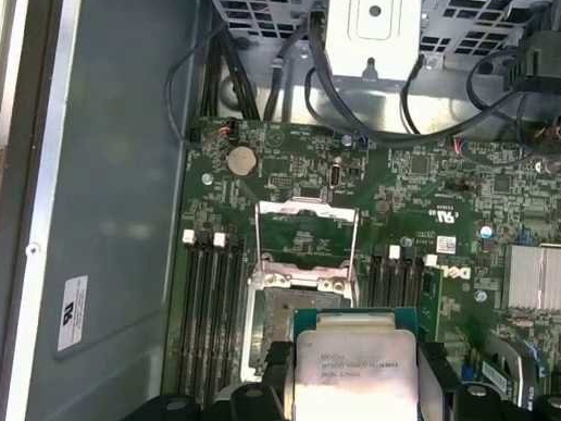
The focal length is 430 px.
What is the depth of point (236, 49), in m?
0.313
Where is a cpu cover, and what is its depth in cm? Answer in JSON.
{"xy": [309, 211], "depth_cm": 29.7}
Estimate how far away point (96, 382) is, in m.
0.213
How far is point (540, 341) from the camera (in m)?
0.291
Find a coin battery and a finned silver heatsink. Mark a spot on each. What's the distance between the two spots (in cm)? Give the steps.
Coin battery: pixel (241, 158), depth ≈ 29.6 cm
Finned silver heatsink: pixel (540, 277), depth ≈ 28.4 cm
Gap across the image ≈ 21.5 cm
Depth gap = 29.6 - 28.4 = 1.2 cm
Total distance = √(gap across the image² + depth gap²) = √(21.5² + 1.2²) = 21.5 cm
